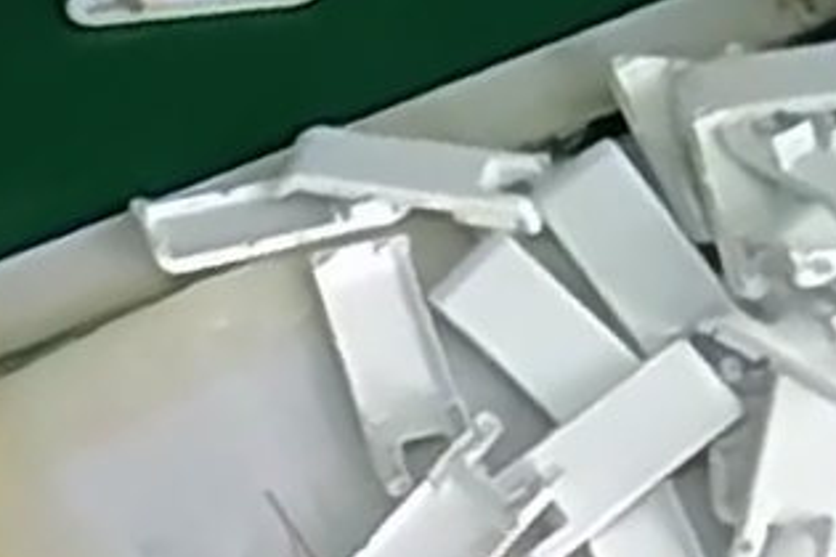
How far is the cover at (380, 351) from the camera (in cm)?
72.9
